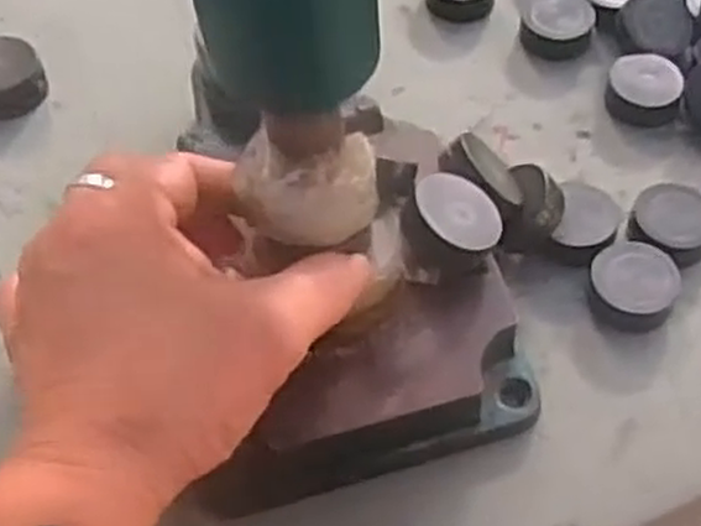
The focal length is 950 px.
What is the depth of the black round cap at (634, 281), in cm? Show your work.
Endpoints: (587, 286), (681, 286)
Actual span ≈ 3.6 cm
Apparent span = 681 − 587 = 94 px
Distance from the camera = focal length × actual span ÷ apparent span = 950 × 3.6 ÷ 94 = 36.4 cm
